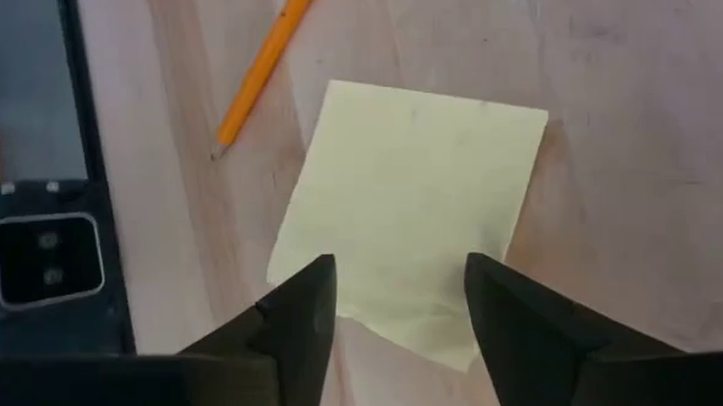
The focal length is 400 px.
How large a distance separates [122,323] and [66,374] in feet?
0.73

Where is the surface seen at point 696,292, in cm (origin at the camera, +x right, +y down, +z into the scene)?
(8.3, 2.2, 9.6)

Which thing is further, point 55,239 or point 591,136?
point 55,239

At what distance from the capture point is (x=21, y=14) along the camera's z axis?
10.45 inches

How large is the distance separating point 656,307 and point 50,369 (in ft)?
0.40

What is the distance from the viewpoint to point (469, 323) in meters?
0.12

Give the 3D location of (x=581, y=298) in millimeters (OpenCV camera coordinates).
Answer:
(61, 27, 109)

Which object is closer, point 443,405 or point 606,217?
point 606,217

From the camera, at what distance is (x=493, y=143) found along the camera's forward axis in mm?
117

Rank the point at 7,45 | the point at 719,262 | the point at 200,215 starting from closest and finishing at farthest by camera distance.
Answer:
1. the point at 719,262
2. the point at 200,215
3. the point at 7,45

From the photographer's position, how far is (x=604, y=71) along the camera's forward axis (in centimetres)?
10.4

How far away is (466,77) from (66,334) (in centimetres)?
22.8

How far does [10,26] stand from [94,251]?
0.595 feet

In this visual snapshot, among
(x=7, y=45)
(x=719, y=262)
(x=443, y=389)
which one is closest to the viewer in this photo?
(x=719, y=262)

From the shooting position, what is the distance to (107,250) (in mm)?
220

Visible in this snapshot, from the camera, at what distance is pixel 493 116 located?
0.12 meters

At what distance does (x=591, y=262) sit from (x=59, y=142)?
11.44 inches

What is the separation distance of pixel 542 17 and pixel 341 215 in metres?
0.09

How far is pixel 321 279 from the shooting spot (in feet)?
0.29

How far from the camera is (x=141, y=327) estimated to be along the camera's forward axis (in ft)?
0.71

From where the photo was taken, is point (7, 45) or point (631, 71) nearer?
point (631, 71)

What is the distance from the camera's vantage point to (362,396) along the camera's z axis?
147 millimetres

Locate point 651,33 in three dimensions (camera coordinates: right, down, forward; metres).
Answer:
(0.073, -0.043, 0.099)
